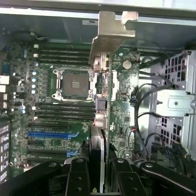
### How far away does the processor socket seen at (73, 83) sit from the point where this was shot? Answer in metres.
Depth: 0.360 metres.

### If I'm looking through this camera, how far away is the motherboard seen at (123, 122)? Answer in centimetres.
That's 37.2 centimetres.

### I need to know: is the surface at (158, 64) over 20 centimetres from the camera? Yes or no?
Yes

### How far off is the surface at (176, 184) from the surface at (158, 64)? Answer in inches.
Around 13.7 inches, point to point.

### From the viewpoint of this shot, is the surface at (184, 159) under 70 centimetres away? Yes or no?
Yes

